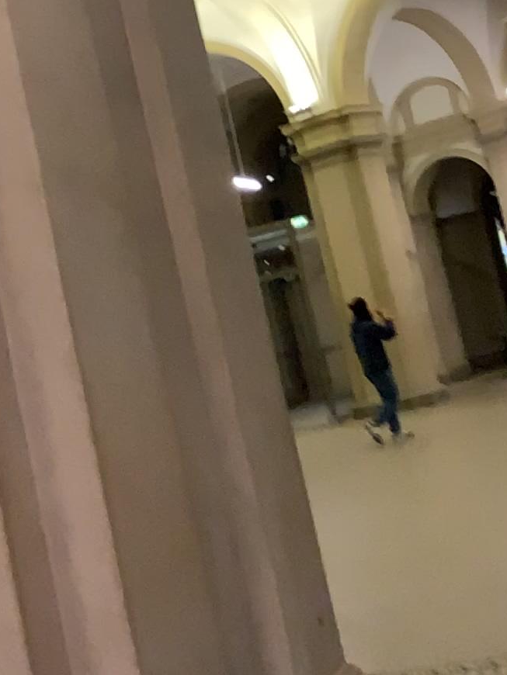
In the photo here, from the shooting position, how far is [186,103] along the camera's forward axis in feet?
14.1

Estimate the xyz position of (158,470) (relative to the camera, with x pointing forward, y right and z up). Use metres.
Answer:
(3.44, -0.26, -0.35)

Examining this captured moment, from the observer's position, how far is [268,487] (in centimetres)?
437

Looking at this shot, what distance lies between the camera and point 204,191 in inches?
168

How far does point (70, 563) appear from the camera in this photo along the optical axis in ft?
10.2

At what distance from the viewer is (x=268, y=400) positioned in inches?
176

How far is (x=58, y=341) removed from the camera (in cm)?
313

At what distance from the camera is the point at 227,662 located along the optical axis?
3709 millimetres

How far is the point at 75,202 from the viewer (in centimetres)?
326

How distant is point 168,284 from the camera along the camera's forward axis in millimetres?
3938
